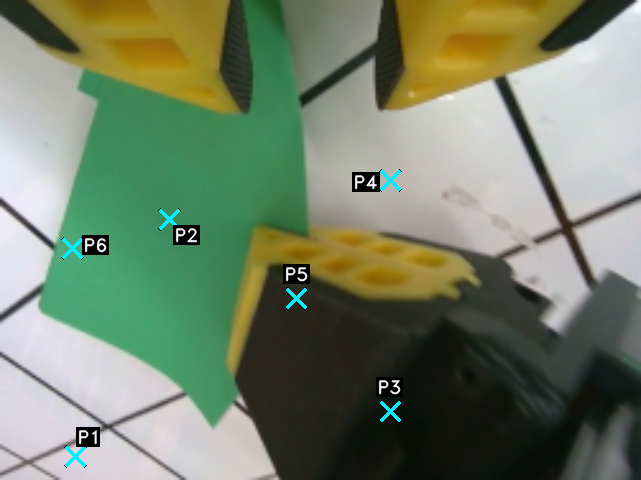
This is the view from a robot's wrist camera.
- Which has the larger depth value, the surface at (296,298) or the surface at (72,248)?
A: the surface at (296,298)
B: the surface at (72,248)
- B
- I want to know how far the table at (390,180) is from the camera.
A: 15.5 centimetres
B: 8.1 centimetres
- A
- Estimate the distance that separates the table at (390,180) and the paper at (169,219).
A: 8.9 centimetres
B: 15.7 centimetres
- A
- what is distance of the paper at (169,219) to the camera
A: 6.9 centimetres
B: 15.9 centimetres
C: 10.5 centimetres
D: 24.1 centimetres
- B
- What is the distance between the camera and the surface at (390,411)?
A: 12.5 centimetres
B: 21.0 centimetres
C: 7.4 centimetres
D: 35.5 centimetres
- C
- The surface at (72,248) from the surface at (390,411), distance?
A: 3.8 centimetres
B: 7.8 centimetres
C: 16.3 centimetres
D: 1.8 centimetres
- C
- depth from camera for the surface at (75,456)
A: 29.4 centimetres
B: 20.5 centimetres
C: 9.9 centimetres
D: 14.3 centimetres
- A
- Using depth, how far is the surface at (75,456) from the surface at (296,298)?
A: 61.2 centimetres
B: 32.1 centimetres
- B
